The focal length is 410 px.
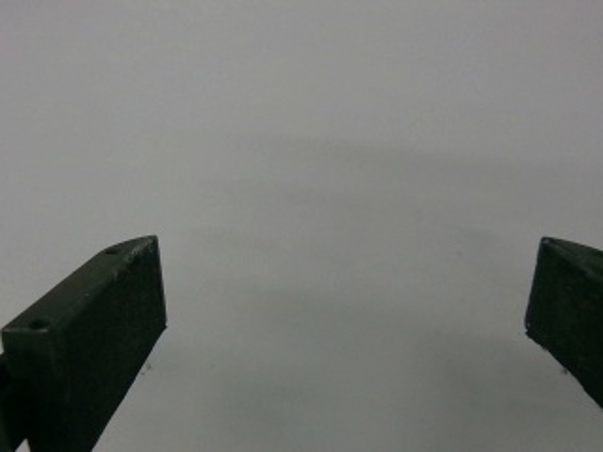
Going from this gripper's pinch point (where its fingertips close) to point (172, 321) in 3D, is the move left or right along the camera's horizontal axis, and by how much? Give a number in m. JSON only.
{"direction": "left", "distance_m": 0.051}

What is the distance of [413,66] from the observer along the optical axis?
0.616 feet

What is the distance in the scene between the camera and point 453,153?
0.522ft

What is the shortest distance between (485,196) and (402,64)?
79mm

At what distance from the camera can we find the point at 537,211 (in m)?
0.143

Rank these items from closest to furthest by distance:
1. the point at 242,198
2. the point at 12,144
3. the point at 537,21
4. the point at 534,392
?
the point at 534,392 < the point at 242,198 < the point at 12,144 < the point at 537,21

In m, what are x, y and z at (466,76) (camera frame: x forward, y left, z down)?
(0.182, -0.074, -0.067)

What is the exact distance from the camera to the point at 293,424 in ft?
0.367

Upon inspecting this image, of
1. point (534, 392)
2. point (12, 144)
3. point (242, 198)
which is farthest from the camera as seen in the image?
point (12, 144)

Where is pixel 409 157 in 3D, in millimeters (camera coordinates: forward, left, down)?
(159, -42, -27)

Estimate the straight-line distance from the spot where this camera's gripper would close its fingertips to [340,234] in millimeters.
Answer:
31

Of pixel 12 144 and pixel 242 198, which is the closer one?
pixel 242 198

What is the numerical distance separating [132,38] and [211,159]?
0.100 m

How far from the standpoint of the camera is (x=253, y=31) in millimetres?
210

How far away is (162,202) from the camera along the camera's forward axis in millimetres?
155

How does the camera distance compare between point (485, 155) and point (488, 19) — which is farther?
point (488, 19)

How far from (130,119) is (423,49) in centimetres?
13.9

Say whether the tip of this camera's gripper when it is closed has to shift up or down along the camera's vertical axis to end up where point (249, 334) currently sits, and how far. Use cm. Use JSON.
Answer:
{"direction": "down", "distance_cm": 2.7}

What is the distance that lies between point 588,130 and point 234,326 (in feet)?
0.513

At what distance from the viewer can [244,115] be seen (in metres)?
0.177

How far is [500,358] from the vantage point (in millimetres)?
118

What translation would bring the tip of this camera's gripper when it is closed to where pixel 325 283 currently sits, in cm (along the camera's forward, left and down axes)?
(2.1, 0.3, 1.2)

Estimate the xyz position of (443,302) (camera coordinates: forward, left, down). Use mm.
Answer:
(128, -45, 24)

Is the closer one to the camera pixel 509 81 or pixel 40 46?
pixel 509 81

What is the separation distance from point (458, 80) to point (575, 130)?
0.170 feet

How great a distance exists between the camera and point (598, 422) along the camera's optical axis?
4.25 inches

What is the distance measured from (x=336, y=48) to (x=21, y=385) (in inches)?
7.36
